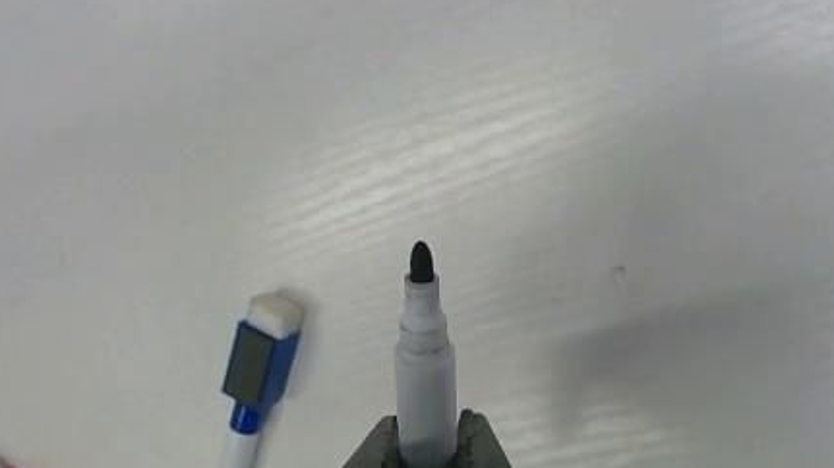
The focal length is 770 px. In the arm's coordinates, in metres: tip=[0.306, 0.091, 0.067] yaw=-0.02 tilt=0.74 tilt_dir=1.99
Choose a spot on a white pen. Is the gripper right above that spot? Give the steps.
White pen: pixel (422, 352)
Spot straight below the gripper: (506, 375)
Error right in the picture ≈ 0.009 m (measured parallel to the ground, though from here the point appears left of the landing spot)
Error up in the picture ≈ 0.021 m
Picture right, in the arm's axes = (cos(yaw), sin(yaw)) = (cos(-0.02), sin(-0.02)) = (1.000, -0.020)
Picture up, in the arm's axes = (-sin(yaw), cos(yaw)) = (0.020, 1.000)
Move = error right × picture right + error up × picture up = 0.009 × (1.000, -0.020) + 0.021 × (0.020, 1.000) = (0.009, 0.021) m
Goal = tip + move = (0.306, 0.091) + (0.009, 0.021) = (0.315, 0.112) m
Distance to move = √(0.009² + 0.021²) = 0.023 m
Lined up (within 0.02 m)? 0.023 ≥ 0.02, so no
